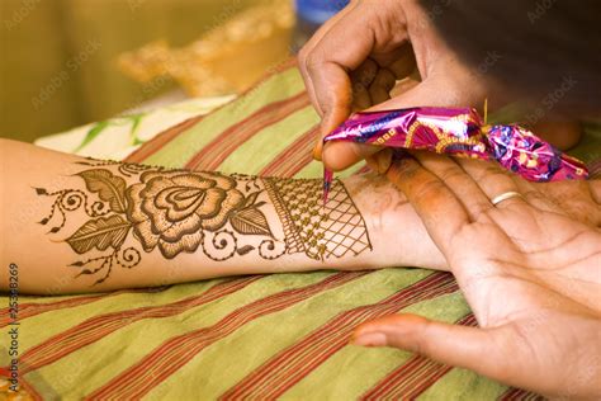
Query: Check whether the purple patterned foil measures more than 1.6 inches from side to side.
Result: Nope
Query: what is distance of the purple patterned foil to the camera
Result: About 23.9 inches
